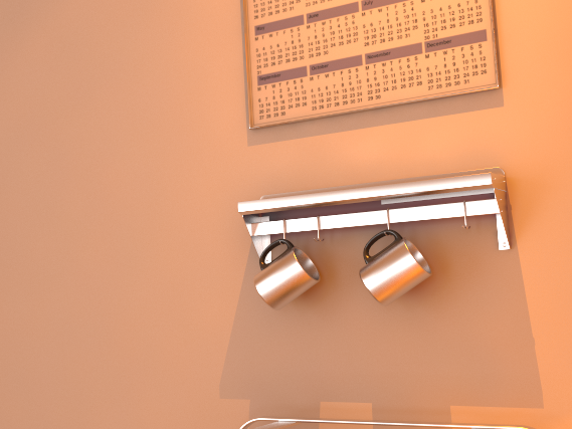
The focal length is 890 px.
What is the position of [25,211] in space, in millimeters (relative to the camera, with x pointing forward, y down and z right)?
(1742, -6, -517)

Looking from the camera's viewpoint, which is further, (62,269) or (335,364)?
(62,269)

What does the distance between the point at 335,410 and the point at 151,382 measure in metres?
0.36

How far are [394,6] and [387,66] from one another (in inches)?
3.7

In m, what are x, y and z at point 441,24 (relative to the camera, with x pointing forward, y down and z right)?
(1.34, -0.28, 0.23)

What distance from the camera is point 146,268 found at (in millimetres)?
1588

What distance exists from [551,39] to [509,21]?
2.6 inches

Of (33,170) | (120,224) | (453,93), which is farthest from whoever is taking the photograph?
(33,170)

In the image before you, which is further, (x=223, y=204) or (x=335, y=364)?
(x=223, y=204)

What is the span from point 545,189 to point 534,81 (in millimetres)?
152

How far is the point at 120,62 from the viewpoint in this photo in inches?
64.7

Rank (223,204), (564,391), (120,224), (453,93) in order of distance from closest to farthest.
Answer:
(564,391) → (453,93) → (223,204) → (120,224)

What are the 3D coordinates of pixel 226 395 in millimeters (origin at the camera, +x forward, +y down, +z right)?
(1492, 302, -100)

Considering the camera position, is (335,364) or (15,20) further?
(15,20)

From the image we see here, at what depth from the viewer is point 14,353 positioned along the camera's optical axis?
1735mm

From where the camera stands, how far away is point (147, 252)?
1.59 meters

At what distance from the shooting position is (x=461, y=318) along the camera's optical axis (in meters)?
1.31

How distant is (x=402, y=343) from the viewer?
4.42 ft

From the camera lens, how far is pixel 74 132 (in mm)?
1690

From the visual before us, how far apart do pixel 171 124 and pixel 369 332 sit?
52cm

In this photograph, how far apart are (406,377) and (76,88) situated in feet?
2.74

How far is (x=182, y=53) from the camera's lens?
158 cm

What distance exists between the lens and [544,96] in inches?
49.9
